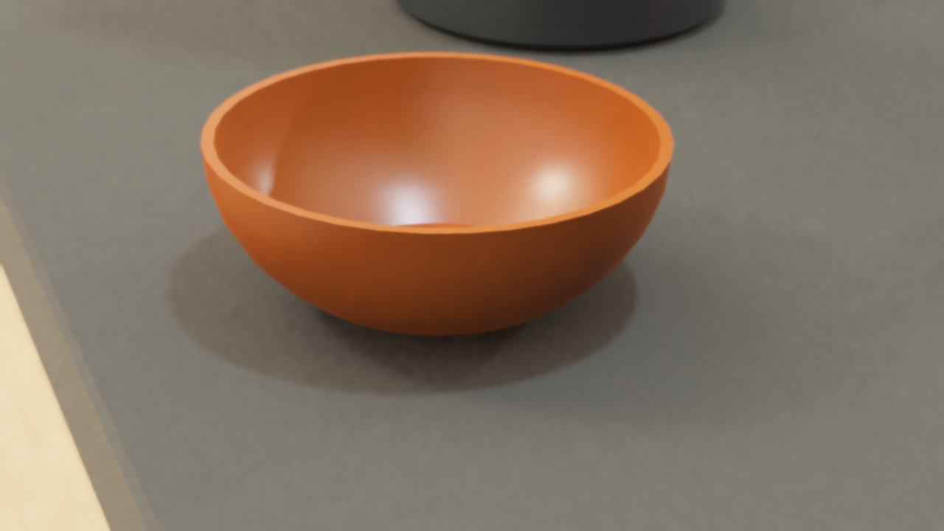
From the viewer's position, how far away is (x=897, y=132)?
74.8 centimetres

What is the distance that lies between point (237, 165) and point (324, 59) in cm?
15.3

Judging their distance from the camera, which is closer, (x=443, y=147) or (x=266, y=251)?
(x=266, y=251)

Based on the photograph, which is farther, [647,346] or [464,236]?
[647,346]

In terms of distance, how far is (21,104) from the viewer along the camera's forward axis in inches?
29.84

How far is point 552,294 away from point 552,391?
0.023 m

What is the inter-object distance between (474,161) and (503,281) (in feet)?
0.317

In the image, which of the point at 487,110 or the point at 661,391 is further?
the point at 487,110

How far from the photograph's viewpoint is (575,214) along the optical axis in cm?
58.9

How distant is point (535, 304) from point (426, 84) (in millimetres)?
101

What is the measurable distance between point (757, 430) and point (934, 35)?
273 millimetres

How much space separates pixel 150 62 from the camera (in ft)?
2.594

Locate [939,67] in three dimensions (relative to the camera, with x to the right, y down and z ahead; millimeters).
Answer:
(144, -61, 796)

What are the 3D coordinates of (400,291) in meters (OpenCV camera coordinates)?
(-0.016, 0.006, 0.590)

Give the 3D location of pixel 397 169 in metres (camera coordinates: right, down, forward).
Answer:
(-0.020, -0.025, 0.680)

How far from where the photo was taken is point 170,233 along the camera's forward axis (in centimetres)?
67.7

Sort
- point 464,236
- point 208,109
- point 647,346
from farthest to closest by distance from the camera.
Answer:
point 208,109 → point 647,346 → point 464,236

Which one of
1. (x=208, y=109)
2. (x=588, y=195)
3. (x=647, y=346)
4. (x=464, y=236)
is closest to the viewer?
(x=464, y=236)

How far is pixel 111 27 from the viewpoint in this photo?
0.818 metres

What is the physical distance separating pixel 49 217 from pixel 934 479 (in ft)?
0.825

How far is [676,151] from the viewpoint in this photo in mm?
732

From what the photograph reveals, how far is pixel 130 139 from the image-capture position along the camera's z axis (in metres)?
0.735

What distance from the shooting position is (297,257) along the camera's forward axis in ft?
1.952
